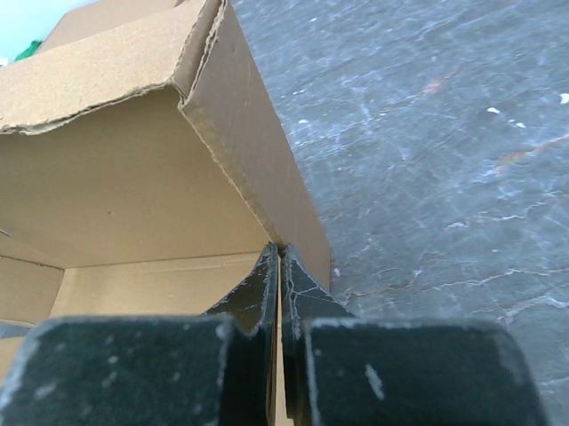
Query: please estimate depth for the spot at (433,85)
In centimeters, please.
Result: approximately 30.5 centimetres
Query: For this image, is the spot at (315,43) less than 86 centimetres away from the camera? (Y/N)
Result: Y
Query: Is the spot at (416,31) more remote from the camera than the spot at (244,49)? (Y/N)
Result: Y
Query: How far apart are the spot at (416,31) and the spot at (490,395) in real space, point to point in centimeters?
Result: approximately 39.7 centimetres
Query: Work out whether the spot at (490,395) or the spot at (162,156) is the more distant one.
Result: the spot at (162,156)
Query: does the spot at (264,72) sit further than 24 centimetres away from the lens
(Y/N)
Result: Y
